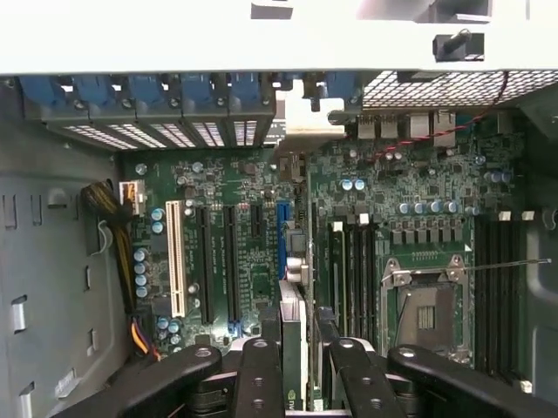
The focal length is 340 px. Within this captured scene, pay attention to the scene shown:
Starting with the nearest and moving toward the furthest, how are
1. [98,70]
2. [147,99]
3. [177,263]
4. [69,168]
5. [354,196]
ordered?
1. [98,70]
2. [147,99]
3. [69,168]
4. [177,263]
5. [354,196]

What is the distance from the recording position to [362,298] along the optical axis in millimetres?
277

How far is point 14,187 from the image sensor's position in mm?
142

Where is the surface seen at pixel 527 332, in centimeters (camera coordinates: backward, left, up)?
(-29.2, -21.4, -10.3)

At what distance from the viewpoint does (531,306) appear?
290 mm

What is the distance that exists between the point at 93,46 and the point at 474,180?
28.5 cm

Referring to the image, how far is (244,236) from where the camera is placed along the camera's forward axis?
0.875ft

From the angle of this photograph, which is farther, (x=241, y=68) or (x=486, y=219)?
(x=486, y=219)

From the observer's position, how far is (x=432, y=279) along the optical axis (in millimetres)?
281

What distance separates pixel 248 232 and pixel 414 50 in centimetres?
17.9

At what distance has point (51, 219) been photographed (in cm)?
16.8

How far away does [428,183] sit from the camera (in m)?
0.28

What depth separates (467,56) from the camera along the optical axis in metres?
0.12

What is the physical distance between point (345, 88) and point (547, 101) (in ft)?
0.50

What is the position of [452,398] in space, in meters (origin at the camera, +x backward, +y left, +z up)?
(-0.086, -0.044, -0.047)

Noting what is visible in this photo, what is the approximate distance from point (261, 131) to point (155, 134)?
0.195ft

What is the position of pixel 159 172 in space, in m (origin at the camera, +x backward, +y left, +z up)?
(-0.259, 0.089, 0.030)

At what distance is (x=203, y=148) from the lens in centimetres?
25.7

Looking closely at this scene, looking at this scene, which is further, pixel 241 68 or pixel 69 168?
pixel 69 168

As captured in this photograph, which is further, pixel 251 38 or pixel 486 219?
pixel 486 219

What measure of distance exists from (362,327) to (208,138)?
189 millimetres

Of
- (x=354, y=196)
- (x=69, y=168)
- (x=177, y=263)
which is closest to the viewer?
(x=69, y=168)

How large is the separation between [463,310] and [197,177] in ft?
0.80
